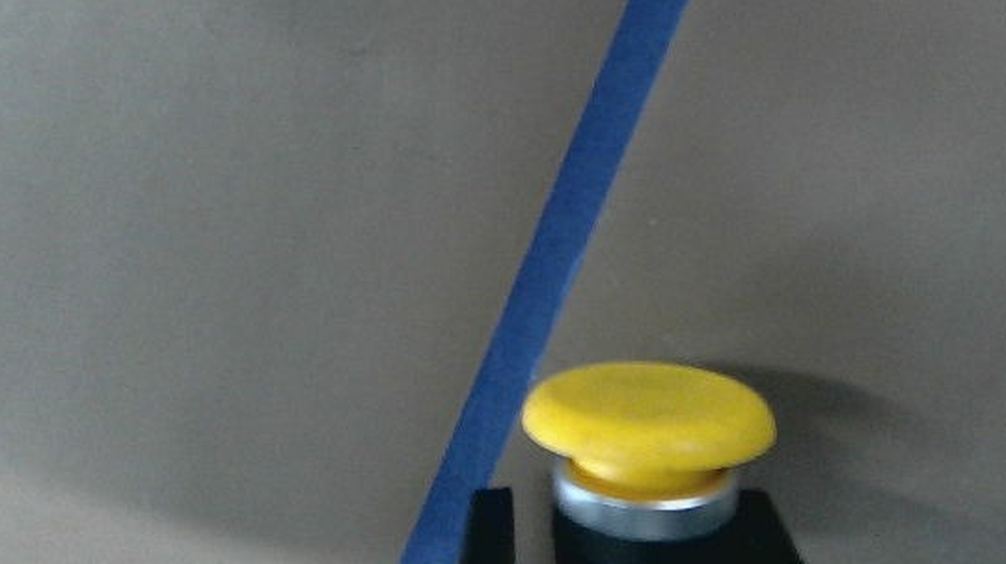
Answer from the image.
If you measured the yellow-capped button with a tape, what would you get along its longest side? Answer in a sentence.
I'd say 4.1 cm.
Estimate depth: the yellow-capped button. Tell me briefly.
Maybe 13.5 cm.
